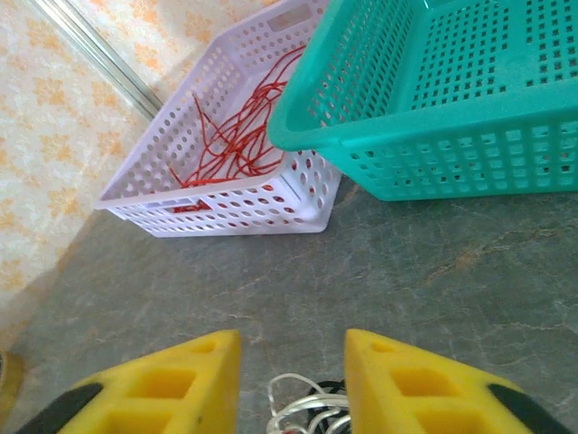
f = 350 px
how much distance between gripper fingers and the white basket at (287, 201) -> About 168 millimetres straight-line.
How far ahead of the fingertips is the teal basket at (444, 112), measured along the gripper's pointing direction? -> Still 90 millimetres.
Would the gripper have to move left or right to meet the teal basket at (444, 112)? -> Easy: right.
Estimate the vertical offset, in the gripper's frame, from the end-effector axis to the teal basket at (444, 112). -> The teal basket at (444, 112) is 45 millimetres up.
